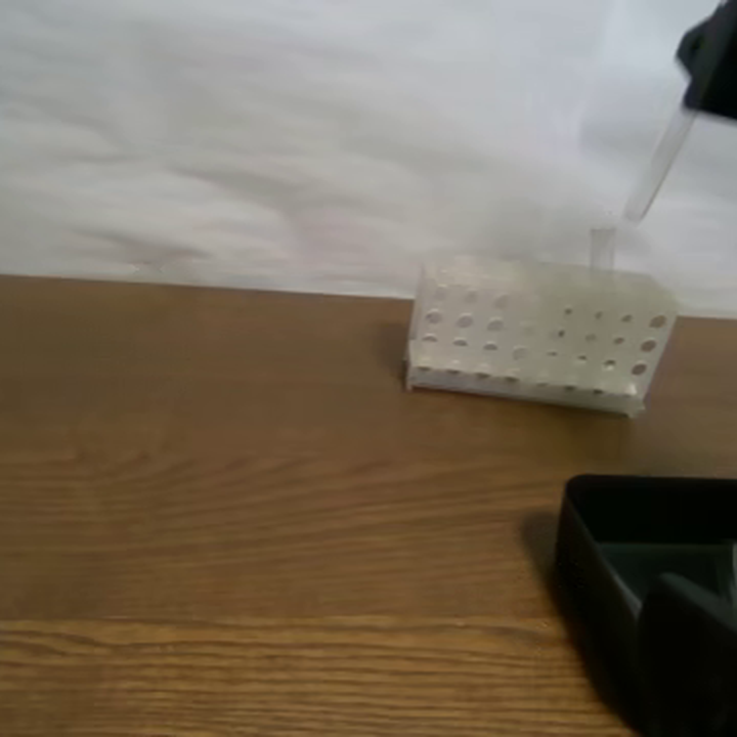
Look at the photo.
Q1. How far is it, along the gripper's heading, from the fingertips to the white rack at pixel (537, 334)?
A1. 38.3 cm

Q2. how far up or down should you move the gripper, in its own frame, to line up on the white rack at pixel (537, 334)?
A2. 11.9 cm down

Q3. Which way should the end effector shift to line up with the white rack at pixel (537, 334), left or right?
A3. right

